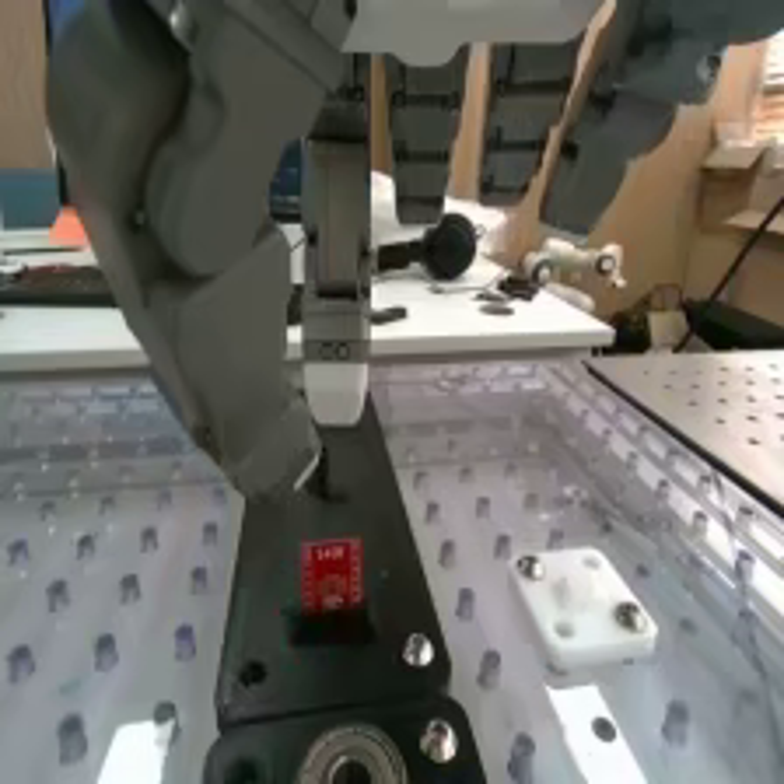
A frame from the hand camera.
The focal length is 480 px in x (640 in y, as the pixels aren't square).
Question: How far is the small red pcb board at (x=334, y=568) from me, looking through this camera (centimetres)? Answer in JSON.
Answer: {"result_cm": 15.5}

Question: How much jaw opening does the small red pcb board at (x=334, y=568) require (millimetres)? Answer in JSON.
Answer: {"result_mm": 19}

